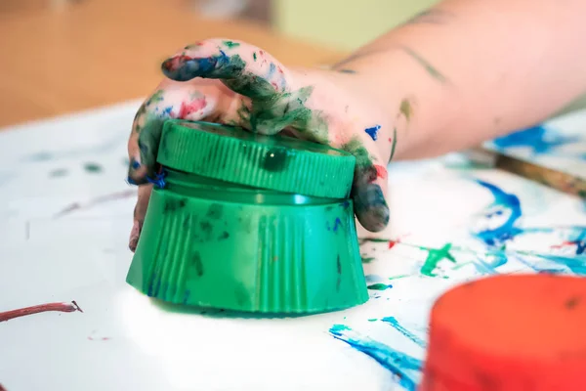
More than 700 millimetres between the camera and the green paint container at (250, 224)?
nope

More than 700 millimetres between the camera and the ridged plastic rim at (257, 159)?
nope

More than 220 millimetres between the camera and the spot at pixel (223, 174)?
yep

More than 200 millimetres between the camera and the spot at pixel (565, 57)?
yep

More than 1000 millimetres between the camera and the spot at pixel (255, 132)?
nope

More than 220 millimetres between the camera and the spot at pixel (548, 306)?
yep

